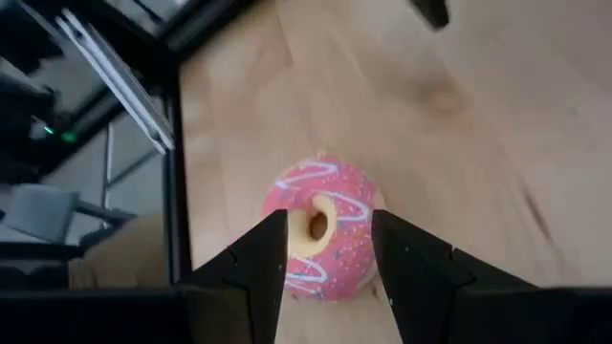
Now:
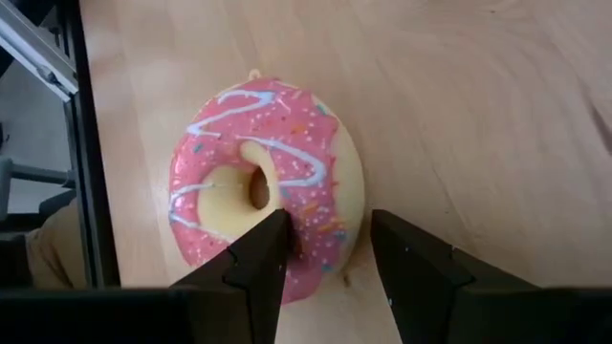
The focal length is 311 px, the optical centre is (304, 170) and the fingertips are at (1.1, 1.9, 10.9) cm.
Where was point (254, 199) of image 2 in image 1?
[313, 233]
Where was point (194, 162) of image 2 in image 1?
[280, 205]
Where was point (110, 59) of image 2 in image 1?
[200, 126]
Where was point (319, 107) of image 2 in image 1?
[365, 176]
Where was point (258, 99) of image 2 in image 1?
[327, 168]
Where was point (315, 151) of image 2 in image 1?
[363, 201]
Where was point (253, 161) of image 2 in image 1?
[319, 207]
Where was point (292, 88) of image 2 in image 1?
[348, 163]
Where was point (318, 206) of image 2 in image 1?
[364, 234]
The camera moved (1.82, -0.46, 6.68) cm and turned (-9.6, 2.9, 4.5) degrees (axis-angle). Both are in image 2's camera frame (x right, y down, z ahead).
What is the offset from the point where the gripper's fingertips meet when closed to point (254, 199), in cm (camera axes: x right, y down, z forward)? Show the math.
Same point in image 1: (313, 233)
Lens distortion: small
With the camera's turn undone = (313, 233) rotated by (9.6, -2.9, -4.5) degrees = (300, 180)
Shift in x = 300 − 254 = 46 px
Pixels from centre = 300 − 304 = -4 px
Depth = (focal length × move right − pixels from centre × move ahead) / shift = (311 × 1.82 − (-4) × 6.68) / 46 = (566.02 − (-26.72)) / 46 = 592.74 / 46 = 12.9 cm
Right of the camera = (x − centre x) × depth / focal length = (254 − 304) × 12.9 / 311 = -2.1 cm
Down from the camera = (y − centre y) × depth / focal length = (199 − 170) × 12.9 / 311 = 1.2 cm
Offset = (right, down, depth) − fingertips = (-2.1, 1.2, 12.9) − (1.1, 1.9, 10.9) = (-3.2, -0.7, 2.0) cm
Would the fingertips close on that exact spot? no
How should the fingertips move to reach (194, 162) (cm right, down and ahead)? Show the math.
Same point in image 1: (280, 205)
Lens distortion: small
With the camera's turn undone = (280, 205) rotated by (9.6, -2.9, -4.5) degrees = (265, 155)
Shift in x = 265 − 194 = 71 px
Pixels from centre = 265 − 304 = -39 px
Depth = (focal length × move right − pixels from centre × move ahead) / shift = (311 × 1.82 − (-39) × 6.68) / 71 = (566.02 − (-260.52)) / 71 = 826.54 / 71 = 11.6 cm
Right of the camera = (x − centre x) × depth / focal length = (194 − 304) × 11.6 / 311 = -4.1 cm
Down from the camera = (y − centre y) × depth / focal length = (162 − 170) × 11.6 / 311 = -0.3 cm
Offset = (right, down, depth) − fingertips = (-4.1, -0.3, 11.6) − (1.1, 1.9, 10.9) = (-5.2, -2.2, 0.7) cm
Would the fingertips close on that exact spot? no
